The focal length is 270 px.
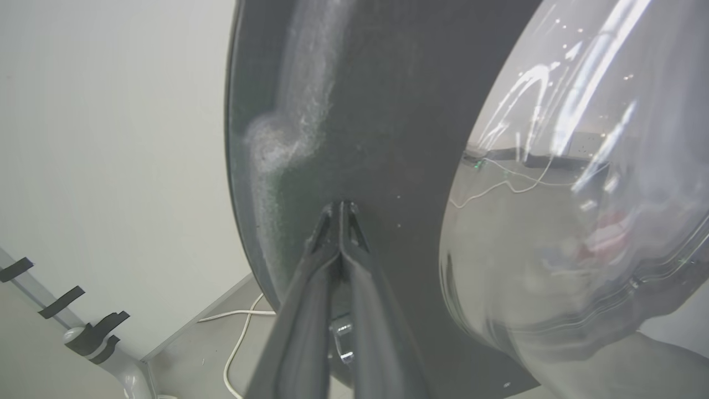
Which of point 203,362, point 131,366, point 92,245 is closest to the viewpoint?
point 92,245

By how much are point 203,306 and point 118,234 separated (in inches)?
11.91

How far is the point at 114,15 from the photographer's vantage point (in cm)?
42.7

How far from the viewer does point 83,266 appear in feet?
1.785

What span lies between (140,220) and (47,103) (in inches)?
10.40

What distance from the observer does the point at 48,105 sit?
1.381ft

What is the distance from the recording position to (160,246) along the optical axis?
618 millimetres

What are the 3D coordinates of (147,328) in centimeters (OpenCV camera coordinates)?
(-51.2, 34.4, 66.5)

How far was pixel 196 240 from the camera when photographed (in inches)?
26.02

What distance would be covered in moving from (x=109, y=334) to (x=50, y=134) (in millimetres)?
461

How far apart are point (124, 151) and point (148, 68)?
160 millimetres

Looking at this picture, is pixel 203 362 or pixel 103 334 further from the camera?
pixel 203 362

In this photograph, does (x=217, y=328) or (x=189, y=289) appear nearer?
(x=189, y=289)

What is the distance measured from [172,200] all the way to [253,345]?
44.0 cm

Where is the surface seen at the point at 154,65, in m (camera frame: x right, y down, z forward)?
(-0.356, -0.230, 0.479)

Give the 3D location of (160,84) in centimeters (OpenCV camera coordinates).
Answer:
(-35.4, -20.0, 49.4)

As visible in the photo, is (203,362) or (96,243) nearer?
(96,243)

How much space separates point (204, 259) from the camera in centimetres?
68.9

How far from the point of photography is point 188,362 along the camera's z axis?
73.4 cm

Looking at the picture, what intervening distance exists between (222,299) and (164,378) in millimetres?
235

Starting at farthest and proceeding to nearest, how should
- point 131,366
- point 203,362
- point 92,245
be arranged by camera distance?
point 203,362, point 131,366, point 92,245

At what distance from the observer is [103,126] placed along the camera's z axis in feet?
1.541

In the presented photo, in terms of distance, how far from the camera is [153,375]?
0.718 metres
